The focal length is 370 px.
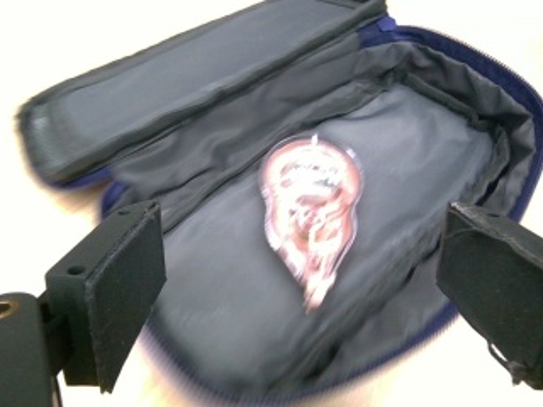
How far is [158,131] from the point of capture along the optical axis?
17.6cm

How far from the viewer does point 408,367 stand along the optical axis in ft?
0.521

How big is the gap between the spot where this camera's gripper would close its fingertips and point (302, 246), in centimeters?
6.6

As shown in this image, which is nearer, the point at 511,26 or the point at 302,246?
the point at 302,246

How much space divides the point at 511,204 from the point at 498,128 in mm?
65

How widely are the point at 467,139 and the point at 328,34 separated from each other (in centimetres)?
9.8

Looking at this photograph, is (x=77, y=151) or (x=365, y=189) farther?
(x=365, y=189)

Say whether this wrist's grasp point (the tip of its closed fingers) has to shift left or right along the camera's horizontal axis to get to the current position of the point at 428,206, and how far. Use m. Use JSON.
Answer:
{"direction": "right", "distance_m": 0.068}

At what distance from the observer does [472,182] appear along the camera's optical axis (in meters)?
0.189

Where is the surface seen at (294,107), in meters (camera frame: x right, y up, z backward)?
(0.013, 0.055, -0.212)

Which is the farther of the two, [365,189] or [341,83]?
[341,83]

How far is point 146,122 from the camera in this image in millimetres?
173

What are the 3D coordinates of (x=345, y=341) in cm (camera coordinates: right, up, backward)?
(3.2, -5.9, -15.7)

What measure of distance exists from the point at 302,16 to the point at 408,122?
0.090 metres

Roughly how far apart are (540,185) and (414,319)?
125 mm

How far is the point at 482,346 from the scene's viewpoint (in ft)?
0.533

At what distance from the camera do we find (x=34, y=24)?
280 millimetres

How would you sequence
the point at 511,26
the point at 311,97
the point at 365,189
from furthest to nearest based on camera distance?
the point at 511,26, the point at 311,97, the point at 365,189

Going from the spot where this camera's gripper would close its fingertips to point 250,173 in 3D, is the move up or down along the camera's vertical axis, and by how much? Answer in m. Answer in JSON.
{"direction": "up", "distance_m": 0.023}

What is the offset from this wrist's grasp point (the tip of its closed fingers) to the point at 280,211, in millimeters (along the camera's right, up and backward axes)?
(-5, 3, -74)

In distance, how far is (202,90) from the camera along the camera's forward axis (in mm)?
183

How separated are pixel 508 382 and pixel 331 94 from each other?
16.9 centimetres

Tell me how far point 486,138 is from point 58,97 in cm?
24.7

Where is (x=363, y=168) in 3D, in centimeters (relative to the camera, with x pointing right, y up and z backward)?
(5.0, 1.9, -19.9)

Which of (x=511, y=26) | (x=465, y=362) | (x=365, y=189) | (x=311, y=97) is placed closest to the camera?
(x=465, y=362)

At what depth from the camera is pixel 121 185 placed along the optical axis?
0.562ft

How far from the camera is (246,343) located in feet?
0.525
